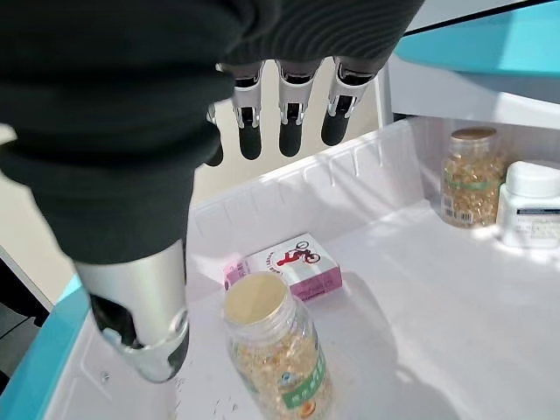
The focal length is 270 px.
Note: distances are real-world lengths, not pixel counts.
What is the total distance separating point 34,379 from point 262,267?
171 millimetres

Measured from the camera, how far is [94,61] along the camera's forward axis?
4.1cm

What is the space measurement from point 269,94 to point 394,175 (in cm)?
30.0

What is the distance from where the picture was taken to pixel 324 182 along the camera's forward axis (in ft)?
0.952

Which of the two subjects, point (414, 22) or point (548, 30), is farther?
point (414, 22)

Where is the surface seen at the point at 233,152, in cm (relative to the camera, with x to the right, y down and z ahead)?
(-8.3, -11.7, 52.7)

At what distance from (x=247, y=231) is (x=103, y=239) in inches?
9.09

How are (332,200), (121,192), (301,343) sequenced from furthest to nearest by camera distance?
(332,200)
(301,343)
(121,192)

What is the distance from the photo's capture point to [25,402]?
0.357 ft

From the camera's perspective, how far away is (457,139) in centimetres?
25.8

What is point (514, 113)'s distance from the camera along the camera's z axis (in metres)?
0.194

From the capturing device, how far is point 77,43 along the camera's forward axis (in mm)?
39

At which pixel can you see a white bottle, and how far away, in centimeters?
[530, 206], 21.7 centimeters

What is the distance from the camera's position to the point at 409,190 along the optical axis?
1.011ft

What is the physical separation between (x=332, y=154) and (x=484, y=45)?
142mm

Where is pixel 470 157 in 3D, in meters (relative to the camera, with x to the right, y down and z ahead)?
(0.185, -0.052, 0.256)

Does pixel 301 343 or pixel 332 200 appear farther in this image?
pixel 332 200

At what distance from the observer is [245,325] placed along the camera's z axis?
0.137 metres
